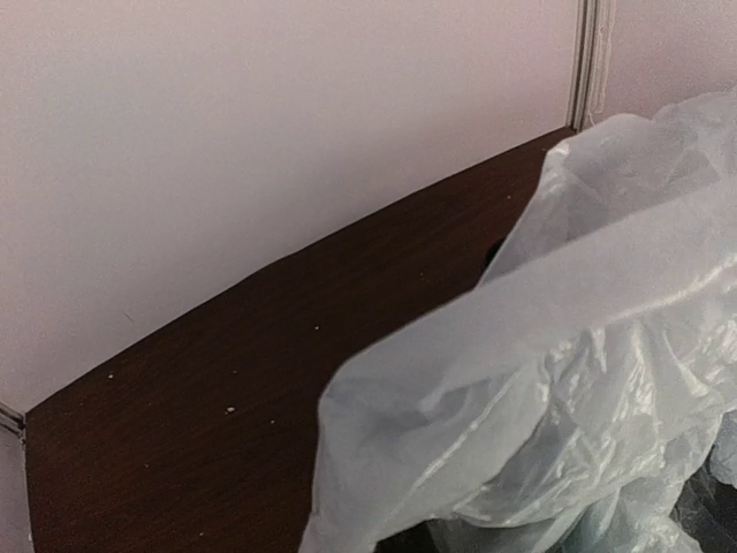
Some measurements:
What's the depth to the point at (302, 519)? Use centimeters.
roughly 31.3 centimeters
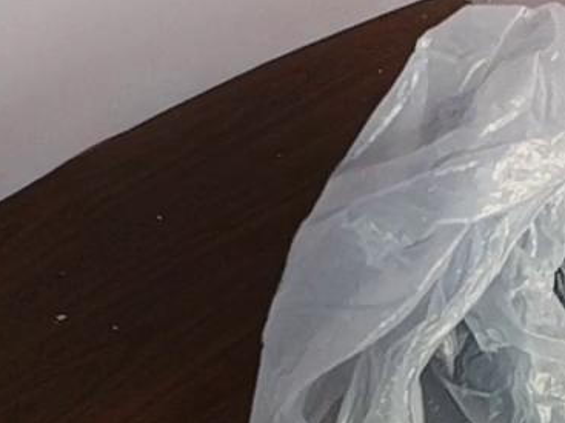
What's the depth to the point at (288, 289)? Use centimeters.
roughly 15.1 centimeters
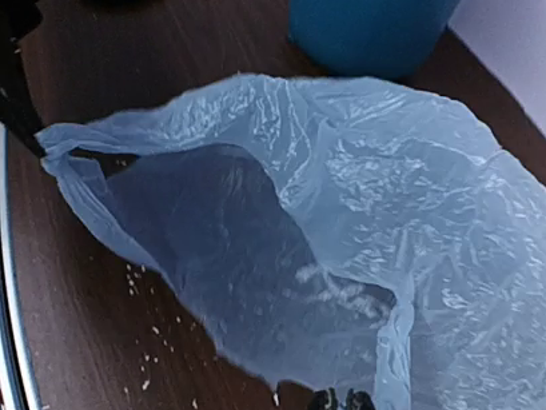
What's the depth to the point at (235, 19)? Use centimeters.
roughly 61.5 centimeters
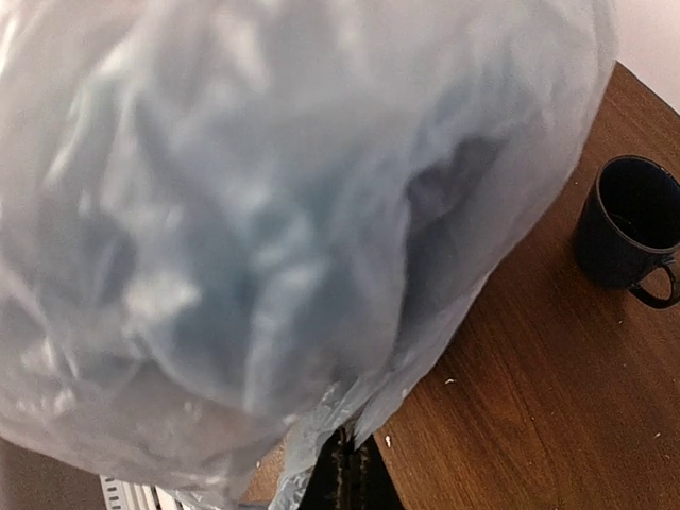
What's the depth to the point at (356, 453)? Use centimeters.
roughly 8.0 centimeters
